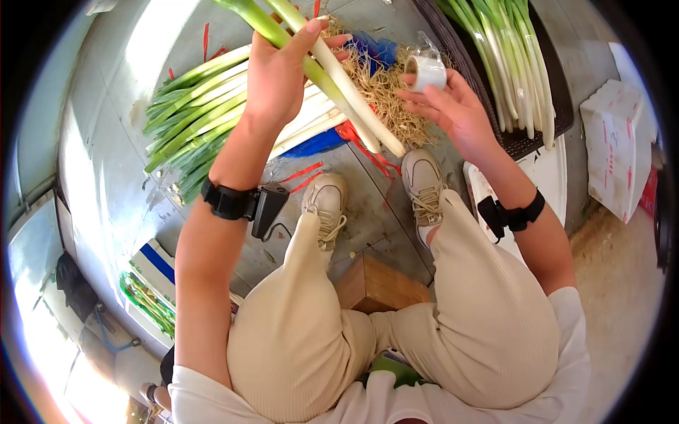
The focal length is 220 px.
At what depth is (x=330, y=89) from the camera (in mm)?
231

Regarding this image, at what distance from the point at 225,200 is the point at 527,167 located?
0.80 meters

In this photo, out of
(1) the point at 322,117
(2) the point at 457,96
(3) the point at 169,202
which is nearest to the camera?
(2) the point at 457,96

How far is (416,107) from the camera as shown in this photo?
0.868 feet

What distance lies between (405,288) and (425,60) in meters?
0.60

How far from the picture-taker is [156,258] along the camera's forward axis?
0.64m

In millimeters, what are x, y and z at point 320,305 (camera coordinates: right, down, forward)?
(-26, 117, 283)

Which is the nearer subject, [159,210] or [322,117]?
[322,117]

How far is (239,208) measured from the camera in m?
0.23

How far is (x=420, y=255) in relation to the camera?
0.68m

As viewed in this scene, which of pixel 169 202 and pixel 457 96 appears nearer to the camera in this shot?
pixel 457 96

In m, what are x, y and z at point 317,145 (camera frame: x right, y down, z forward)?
(-0.054, -0.184, 0.511)

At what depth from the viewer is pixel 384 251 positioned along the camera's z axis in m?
0.66

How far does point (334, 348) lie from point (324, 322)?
37 mm

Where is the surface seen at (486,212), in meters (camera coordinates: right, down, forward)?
(0.232, -0.011, 0.290)

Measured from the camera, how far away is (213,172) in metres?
0.21

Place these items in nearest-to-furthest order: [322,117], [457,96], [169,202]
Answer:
[457,96] < [322,117] < [169,202]

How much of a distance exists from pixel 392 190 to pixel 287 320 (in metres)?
0.45

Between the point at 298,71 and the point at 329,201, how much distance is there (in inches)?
14.45

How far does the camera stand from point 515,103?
35.9cm

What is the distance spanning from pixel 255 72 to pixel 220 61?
38.1cm

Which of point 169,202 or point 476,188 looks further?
point 169,202

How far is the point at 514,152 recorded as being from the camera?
0.41 meters
